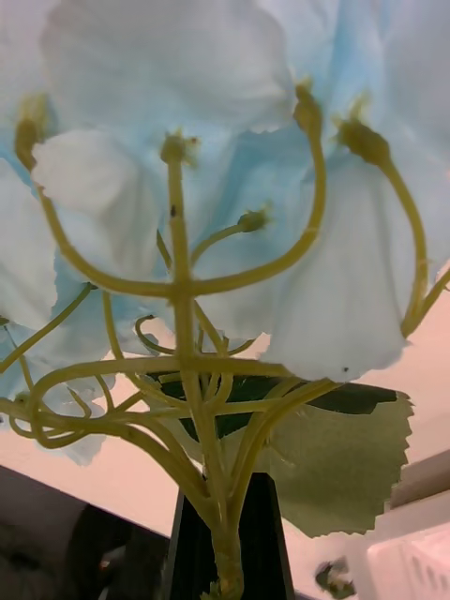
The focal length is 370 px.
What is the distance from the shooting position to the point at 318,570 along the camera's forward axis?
408 mm

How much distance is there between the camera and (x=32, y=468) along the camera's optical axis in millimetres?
331

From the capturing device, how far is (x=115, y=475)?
32.6cm

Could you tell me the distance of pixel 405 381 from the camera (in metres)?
0.235

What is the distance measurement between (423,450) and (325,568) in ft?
0.746

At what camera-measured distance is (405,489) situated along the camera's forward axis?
0.304 metres

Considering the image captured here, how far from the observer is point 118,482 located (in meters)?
0.332

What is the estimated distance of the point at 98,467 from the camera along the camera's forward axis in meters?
0.320

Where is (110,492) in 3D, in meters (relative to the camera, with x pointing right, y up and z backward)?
(-0.104, -0.180, -0.344)

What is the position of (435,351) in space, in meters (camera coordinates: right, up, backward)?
(0.129, -0.030, -0.220)

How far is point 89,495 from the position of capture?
35.1 centimetres

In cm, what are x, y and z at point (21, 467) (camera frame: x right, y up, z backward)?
(-18.1, -15.1, -33.2)

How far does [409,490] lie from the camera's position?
30.5 cm
